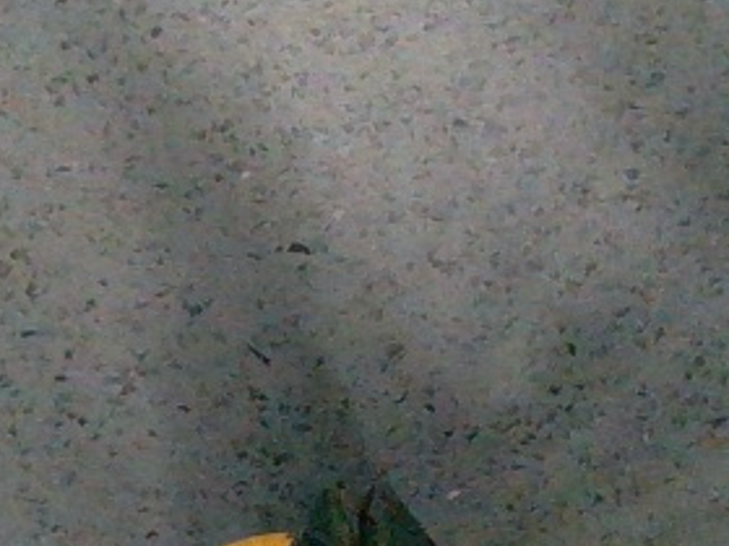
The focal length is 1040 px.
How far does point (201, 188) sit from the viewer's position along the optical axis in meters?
0.22

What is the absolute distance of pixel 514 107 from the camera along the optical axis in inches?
8.68

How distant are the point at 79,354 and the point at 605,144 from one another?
115mm

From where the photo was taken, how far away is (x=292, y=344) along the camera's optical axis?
8.01 inches

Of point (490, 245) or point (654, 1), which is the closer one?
point (490, 245)

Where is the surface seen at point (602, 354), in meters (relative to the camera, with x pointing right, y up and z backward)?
(0.045, -0.016, -0.200)

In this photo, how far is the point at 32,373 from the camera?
7.93 inches

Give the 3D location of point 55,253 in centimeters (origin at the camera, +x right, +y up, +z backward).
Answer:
(-6.4, 0.4, -21.1)

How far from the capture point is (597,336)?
0.662 ft

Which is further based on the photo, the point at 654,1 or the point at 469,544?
the point at 654,1

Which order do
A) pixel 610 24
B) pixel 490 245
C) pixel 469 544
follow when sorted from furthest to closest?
pixel 610 24 > pixel 490 245 > pixel 469 544

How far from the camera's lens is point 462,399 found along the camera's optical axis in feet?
0.64

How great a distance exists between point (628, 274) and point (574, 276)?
0.035 feet

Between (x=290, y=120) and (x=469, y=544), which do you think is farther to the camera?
(x=290, y=120)

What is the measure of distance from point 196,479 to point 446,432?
0.05 meters

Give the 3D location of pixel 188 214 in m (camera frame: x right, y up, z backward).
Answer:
(-0.037, 0.012, -0.214)

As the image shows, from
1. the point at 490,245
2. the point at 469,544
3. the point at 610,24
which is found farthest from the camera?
the point at 610,24

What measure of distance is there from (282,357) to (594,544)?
2.64 inches

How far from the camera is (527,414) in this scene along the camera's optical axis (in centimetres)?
19.6

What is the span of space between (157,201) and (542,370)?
8.5 cm

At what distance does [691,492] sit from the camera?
0.19 m

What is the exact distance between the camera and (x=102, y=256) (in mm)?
211
